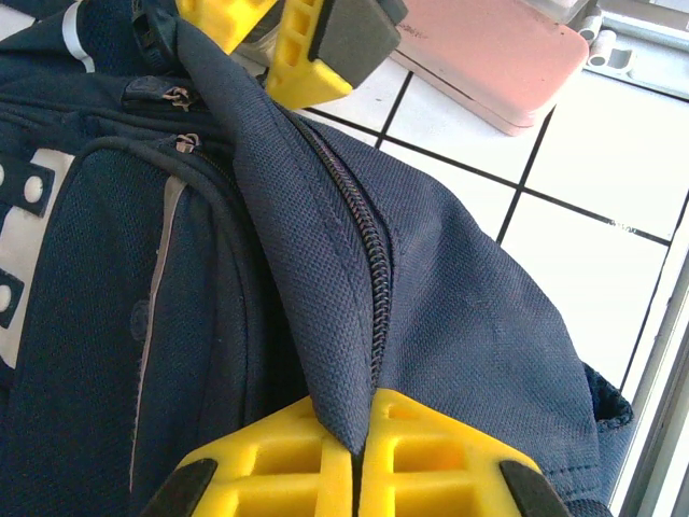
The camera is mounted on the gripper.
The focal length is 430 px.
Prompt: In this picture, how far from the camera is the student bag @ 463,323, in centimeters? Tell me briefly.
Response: Along the camera's viewing axis, the student bag @ 463,323 is 11.6 cm out.

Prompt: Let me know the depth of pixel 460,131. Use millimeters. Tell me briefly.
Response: The z-distance from the camera to pixel 460,131 is 295 mm.

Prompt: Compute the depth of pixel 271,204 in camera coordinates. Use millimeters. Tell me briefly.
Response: Seen from the camera, pixel 271,204 lies at a depth of 93 mm.

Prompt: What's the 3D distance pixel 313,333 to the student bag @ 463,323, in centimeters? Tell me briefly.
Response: A straight line from pixel 313,333 to the student bag @ 463,323 would be 5.5 cm long.

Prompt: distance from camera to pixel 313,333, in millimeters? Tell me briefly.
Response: The z-distance from the camera to pixel 313,333 is 78 mm.

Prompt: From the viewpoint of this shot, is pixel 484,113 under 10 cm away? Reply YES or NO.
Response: NO.

